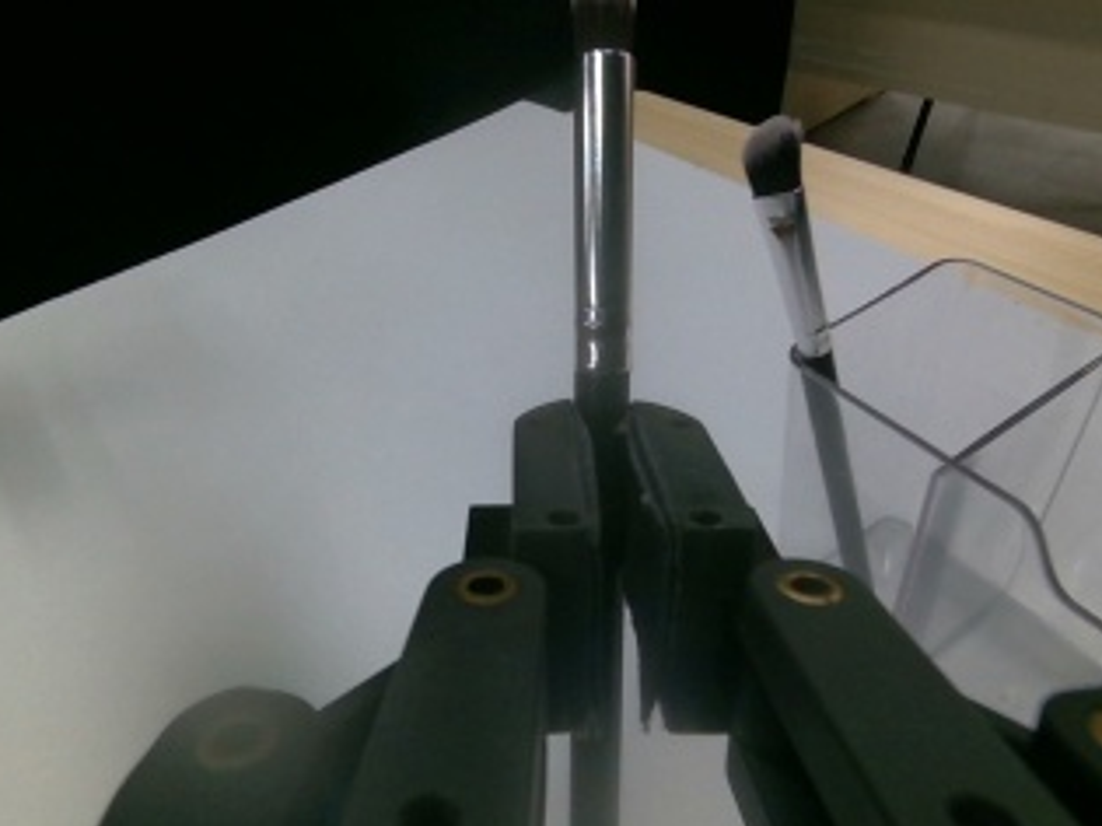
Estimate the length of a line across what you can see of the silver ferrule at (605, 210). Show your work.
Real span ~ 3.4 cm
Opposite edges: (605, 50), (605, 372)
Span in pixels = 372 - 50 = 322 px
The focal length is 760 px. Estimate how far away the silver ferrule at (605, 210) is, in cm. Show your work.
Depth = focal length * real span / span in pixels = 760 * 3.4 / 322 = 8.0 cm
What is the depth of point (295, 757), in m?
0.051
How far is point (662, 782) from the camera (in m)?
0.207
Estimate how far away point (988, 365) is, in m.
0.197
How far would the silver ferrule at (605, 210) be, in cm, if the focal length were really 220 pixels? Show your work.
Depth = focal length * real span / span in pixels = 220 * 3.4 / 322 = 2.3 cm
